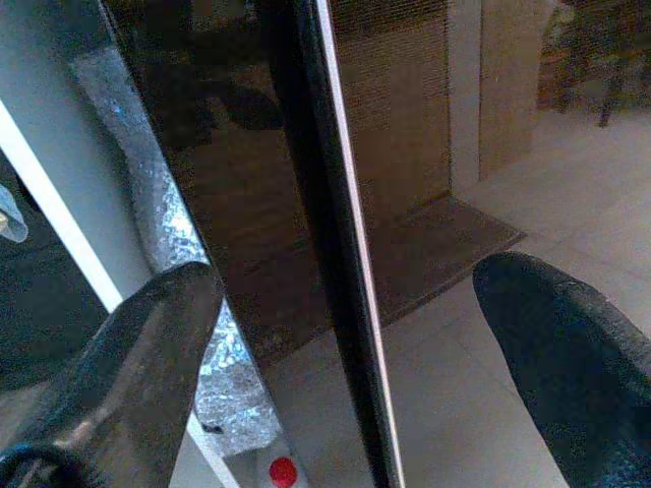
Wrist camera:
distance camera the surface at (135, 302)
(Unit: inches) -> approximately 2.9 inches
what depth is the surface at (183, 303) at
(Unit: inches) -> approximately 3.1 inches
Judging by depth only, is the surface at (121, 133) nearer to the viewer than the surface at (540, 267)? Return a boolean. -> false
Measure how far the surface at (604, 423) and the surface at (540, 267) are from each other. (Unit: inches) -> approximately 1.2 inches
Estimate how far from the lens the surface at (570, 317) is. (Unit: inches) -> approximately 2.8 inches
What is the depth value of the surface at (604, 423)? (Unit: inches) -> approximately 2.5 inches
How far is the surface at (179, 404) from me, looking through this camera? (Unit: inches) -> approximately 2.9 inches
